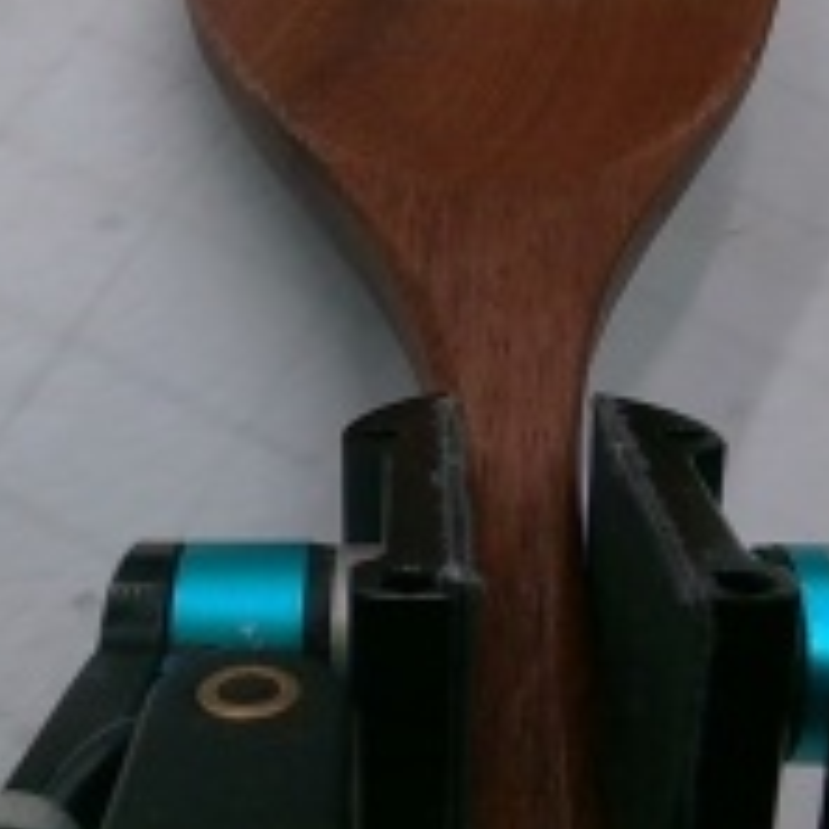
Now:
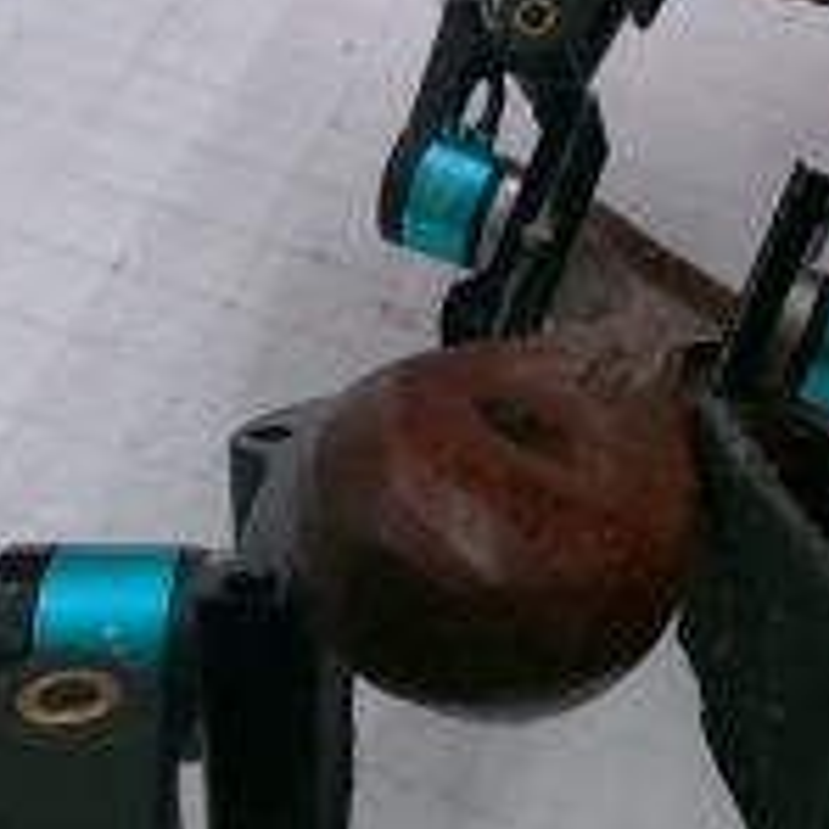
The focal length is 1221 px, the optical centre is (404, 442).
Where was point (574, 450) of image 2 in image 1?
on the gripper
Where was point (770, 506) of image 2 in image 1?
on the gripper
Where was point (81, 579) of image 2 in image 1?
on the gripper
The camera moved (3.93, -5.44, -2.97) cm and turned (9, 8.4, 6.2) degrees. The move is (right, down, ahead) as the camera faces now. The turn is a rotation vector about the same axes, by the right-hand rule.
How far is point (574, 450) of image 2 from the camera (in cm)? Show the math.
In image 1: it moves with the camera, so can't triangulate
Estimated depth ≈ 8.6 cm
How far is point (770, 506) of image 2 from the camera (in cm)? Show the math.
In image 1: it moves with the camera, so can't triangulate
Estimated depth ≈ 8.8 cm
